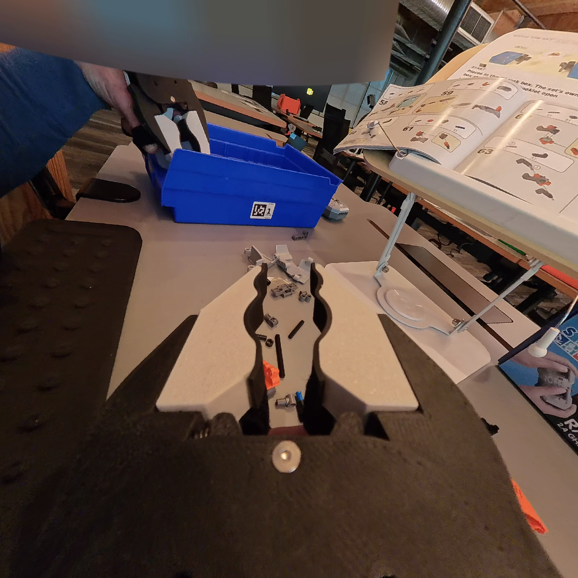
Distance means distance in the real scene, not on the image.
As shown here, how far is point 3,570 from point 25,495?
2.3cm

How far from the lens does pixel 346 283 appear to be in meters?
0.365

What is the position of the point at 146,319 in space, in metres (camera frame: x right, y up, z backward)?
(-0.128, -0.028, -0.218)

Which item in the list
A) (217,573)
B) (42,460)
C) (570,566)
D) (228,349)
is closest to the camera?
(217,573)

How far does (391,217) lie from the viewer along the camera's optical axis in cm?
74.7

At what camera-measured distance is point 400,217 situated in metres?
0.321

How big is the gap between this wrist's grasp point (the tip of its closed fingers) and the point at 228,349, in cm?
8.4

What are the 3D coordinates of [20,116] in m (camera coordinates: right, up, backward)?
(-0.307, 0.197, -0.278)

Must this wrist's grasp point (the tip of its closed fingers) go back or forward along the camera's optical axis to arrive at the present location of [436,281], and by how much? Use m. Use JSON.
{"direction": "forward", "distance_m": 0.334}

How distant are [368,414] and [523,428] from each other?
319 mm

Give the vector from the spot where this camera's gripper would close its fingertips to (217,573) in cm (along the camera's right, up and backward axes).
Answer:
(-1.1, -5.8, 11.6)

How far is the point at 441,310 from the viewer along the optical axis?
0.388 metres

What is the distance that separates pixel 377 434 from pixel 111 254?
0.274 metres

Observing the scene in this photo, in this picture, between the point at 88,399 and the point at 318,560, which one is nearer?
the point at 318,560

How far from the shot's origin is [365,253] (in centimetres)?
47.6

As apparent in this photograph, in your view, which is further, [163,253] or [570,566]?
[163,253]

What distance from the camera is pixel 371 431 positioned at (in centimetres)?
6.4

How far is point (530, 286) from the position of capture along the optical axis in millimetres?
1495

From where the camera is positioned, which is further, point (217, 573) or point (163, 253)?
point (163, 253)

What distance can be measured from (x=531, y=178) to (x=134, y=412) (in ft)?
1.074

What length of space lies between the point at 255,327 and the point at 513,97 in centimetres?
36.4

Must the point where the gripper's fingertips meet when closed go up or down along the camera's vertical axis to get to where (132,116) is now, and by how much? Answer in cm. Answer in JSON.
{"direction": "up", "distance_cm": 19.9}

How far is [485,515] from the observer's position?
45mm

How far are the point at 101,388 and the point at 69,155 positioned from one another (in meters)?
2.823

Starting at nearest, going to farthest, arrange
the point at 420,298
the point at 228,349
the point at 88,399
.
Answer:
the point at 228,349, the point at 88,399, the point at 420,298

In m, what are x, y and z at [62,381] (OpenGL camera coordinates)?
(-0.135, -0.055, -0.145)

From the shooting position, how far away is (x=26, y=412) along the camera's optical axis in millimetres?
129
